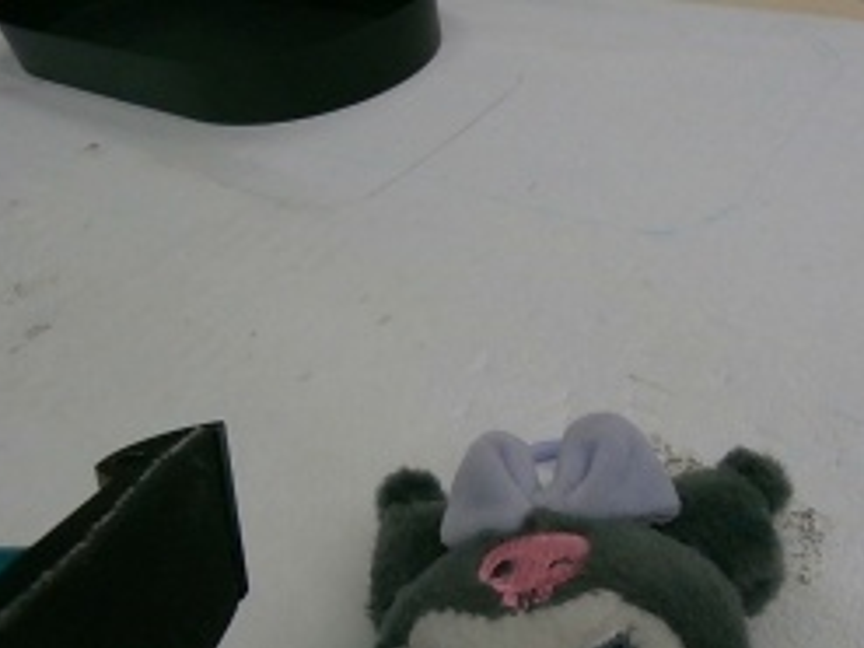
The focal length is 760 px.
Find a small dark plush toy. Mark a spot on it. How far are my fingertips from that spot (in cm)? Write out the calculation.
Where the fingertips would meet: pixel (576, 464), depth ≈ 11.2 cm
Small dark plush toy: pixel (564, 593), depth ≈ 11.3 cm
Forward = object depth - fingertip depth = 11.3 - 11.2 = 0.1 cm
Right of the fingertips ≈ -0.2 cm
Down from the fingertips ≈ 1.9 cm
Distance = sqrt(forward^2 + right^2 + down^2) = sqrt(0.1^2 + (-0.2)^2 + 1.9^2) = 1.9 cm
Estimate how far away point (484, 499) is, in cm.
14.0
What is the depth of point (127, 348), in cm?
25.3
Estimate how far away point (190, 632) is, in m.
0.082
